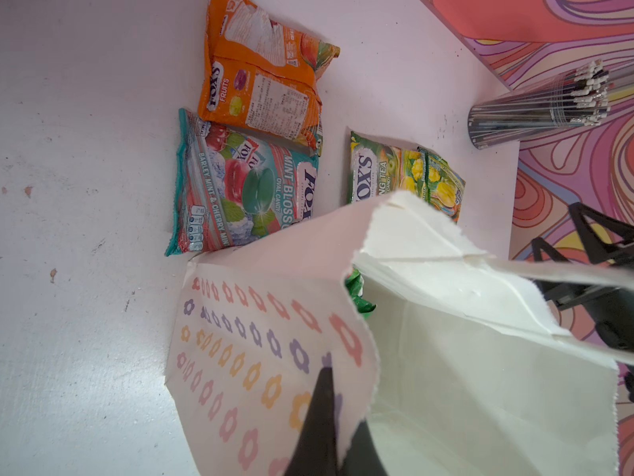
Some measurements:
what's the real distance the surface at (183, 212) to the surface at (116, 116)
Use a full sentence.
Answer:
From the surface at (183, 212) to the surface at (116, 116) it is 9.8 centimetres.
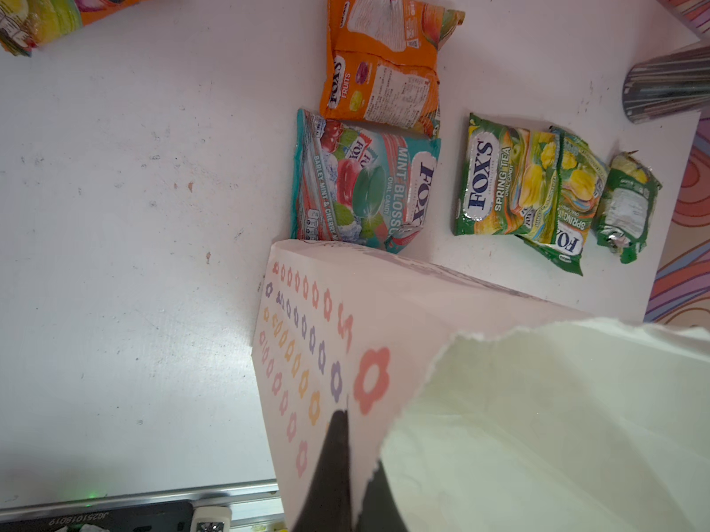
what's the real distance the surface at (549, 185) to the surface at (168, 72)
Use a full sentence.
Answer:
From the surface at (549, 185) to the surface at (168, 72) it is 44.6 centimetres.
